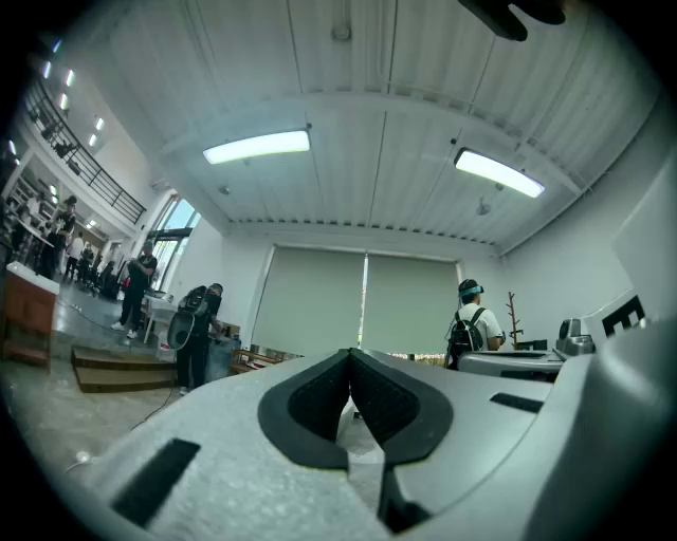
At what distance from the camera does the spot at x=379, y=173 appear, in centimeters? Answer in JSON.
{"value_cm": 163.3}

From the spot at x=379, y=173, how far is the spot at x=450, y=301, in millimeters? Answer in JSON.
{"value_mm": 2281}

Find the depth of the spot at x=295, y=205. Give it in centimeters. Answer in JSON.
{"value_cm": 226.2}

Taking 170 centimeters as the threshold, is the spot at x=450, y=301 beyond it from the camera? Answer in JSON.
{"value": true}

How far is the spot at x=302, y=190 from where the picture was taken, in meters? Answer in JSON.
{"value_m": 1.980}

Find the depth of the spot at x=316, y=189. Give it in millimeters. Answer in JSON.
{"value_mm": 1946}

